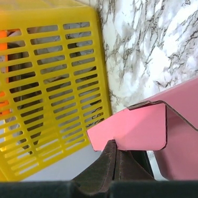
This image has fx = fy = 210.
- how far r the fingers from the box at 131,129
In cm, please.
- approx. 2.9 cm
